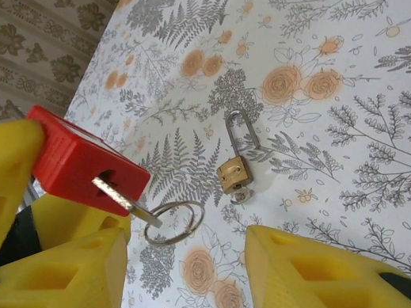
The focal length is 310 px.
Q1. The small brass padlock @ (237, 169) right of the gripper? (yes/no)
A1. yes

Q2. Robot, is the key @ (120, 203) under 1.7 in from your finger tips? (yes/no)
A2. yes

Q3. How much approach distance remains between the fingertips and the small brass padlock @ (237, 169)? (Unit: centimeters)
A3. 17.1

